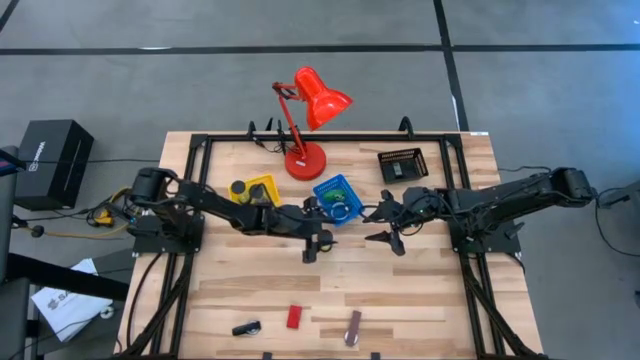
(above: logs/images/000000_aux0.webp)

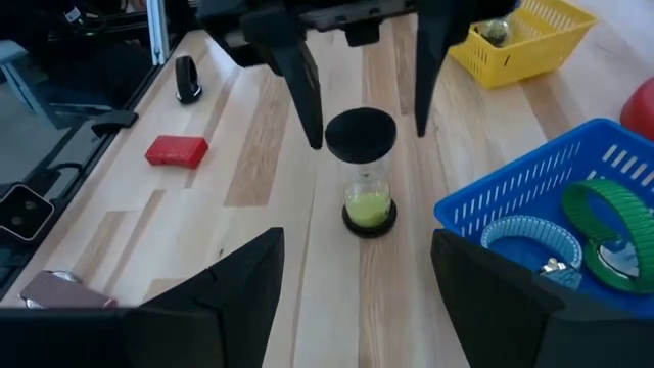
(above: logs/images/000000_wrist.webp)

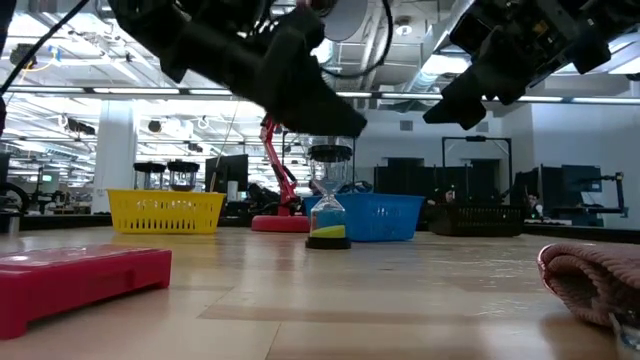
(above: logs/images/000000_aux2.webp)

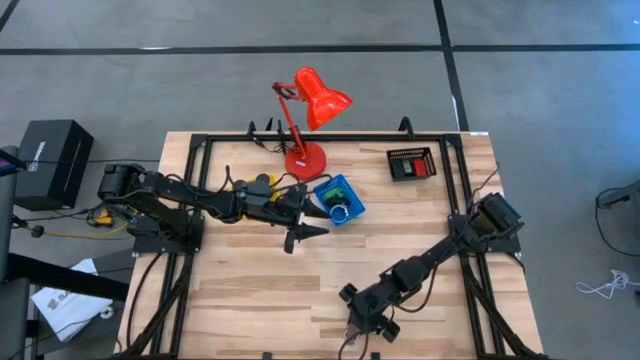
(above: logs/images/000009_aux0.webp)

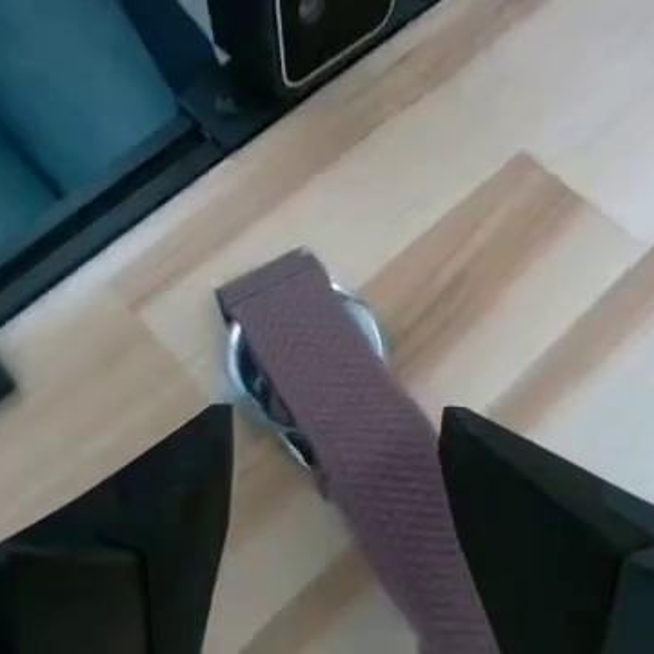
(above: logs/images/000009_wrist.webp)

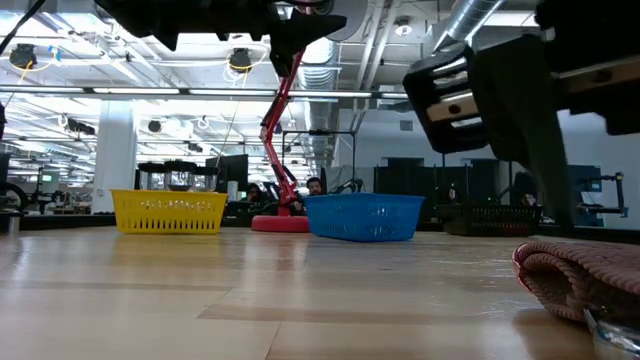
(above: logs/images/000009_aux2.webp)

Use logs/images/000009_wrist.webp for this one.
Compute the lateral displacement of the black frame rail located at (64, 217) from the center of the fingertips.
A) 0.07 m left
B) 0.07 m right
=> A)
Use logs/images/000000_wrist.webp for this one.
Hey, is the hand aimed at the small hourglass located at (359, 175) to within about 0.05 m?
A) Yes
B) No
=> A)
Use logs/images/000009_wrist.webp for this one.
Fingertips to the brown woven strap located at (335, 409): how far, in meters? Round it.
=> 0.01 m
